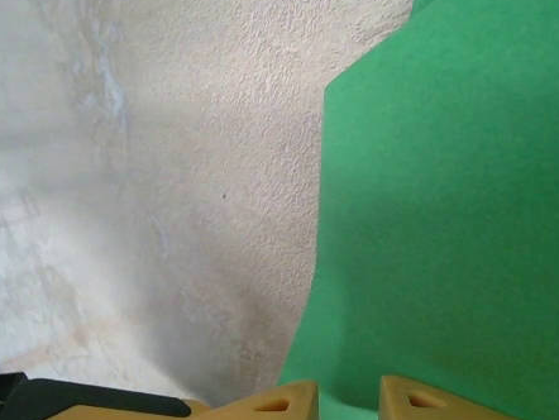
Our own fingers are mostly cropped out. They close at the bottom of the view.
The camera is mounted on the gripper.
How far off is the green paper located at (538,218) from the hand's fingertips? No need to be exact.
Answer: about 5 cm
